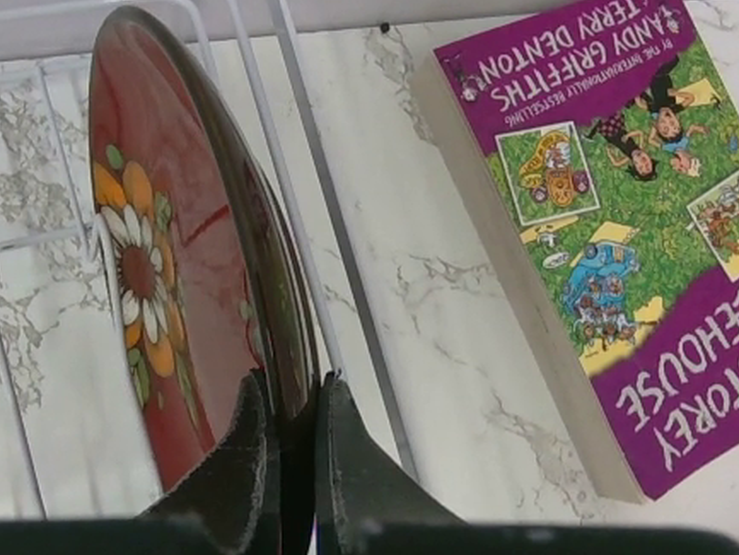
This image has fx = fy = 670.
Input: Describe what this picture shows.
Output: A dark gripper is at a red plate with a flower design standing in a white wire rack, with a thick purple and green book lying on a marble-patterned surface beside it.
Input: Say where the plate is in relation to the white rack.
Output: The plate is standing upright in the white rack.
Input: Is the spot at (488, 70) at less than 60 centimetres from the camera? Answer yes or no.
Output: yes
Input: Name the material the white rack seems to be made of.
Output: Coated metal wire
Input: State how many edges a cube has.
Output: A cube has twelve edges.
